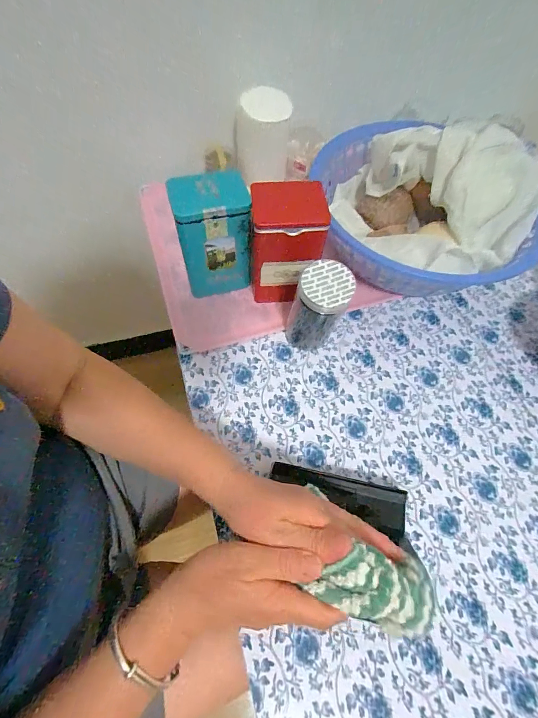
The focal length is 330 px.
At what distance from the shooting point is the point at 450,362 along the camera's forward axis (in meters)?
0.447

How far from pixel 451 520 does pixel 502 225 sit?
389 millimetres

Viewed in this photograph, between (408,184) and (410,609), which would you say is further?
(408,184)

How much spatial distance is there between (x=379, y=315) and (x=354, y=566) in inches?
13.04

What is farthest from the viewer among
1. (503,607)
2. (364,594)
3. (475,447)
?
(475,447)

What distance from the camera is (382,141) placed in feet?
1.587

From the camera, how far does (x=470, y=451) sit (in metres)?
0.395

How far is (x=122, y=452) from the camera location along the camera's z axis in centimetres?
29.0

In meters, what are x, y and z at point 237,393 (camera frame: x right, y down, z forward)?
(-0.040, 0.041, 0.409)

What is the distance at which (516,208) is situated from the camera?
44.9 cm

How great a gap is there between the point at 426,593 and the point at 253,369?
272 mm

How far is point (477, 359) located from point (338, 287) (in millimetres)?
251

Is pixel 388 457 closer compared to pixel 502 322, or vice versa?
pixel 388 457

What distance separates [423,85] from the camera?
20.55 inches

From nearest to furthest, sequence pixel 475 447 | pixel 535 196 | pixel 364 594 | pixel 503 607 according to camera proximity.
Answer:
1. pixel 364 594
2. pixel 503 607
3. pixel 475 447
4. pixel 535 196

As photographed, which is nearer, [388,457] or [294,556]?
[294,556]

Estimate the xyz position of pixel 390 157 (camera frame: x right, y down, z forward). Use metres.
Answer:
(0.176, -0.295, 0.480)

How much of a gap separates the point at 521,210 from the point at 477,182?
0.070 m

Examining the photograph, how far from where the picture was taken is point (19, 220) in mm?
565

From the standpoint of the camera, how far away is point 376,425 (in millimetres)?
402

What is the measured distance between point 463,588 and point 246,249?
0.425 meters

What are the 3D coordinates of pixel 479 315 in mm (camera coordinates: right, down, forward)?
(303, -64, 485)

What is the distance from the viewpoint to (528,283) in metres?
0.519
